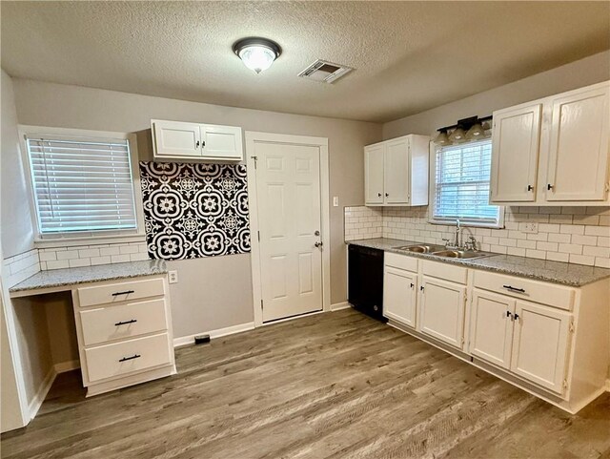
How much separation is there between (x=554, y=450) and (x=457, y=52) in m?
2.46

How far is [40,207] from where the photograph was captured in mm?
2416

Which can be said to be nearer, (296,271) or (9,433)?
(9,433)

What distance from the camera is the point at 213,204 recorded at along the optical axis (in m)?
3.01

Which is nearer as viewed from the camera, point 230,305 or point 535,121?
point 535,121

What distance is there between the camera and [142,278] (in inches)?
89.2

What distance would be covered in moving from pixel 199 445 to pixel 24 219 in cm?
207

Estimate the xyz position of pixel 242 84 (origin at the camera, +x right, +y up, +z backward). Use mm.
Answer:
(-517, 1200, -2473)

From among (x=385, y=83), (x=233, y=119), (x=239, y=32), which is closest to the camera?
(x=239, y=32)

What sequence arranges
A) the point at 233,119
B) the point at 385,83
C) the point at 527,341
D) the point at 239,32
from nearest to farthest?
1. the point at 239,32
2. the point at 527,341
3. the point at 385,83
4. the point at 233,119

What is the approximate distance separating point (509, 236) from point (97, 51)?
136 inches

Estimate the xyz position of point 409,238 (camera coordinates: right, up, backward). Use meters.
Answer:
(1.29, -0.11, -3.69)

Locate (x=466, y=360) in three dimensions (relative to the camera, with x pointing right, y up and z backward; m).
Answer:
(1.39, -1.12, -2.56)

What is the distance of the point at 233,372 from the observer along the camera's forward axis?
2.49 meters

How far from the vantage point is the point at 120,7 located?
4.86 ft

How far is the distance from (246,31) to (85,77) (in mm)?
1480

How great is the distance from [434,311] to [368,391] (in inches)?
39.7

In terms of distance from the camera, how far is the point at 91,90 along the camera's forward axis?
8.23 ft

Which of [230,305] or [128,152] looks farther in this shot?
[230,305]

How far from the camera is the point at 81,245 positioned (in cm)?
254

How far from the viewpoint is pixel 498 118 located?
7.90 feet

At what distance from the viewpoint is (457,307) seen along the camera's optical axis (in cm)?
254

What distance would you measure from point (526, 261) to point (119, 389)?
10.9 feet
